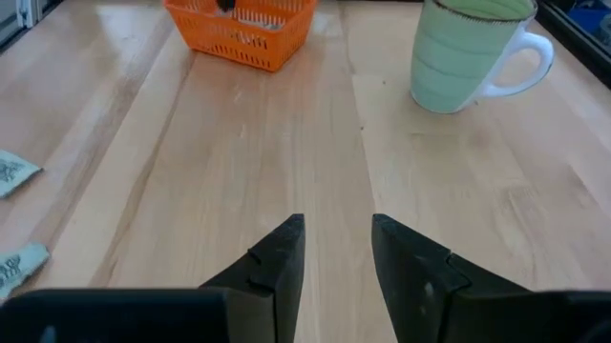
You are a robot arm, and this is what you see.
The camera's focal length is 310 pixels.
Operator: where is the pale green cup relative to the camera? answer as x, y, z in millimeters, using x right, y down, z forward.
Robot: [131, -111, 243]
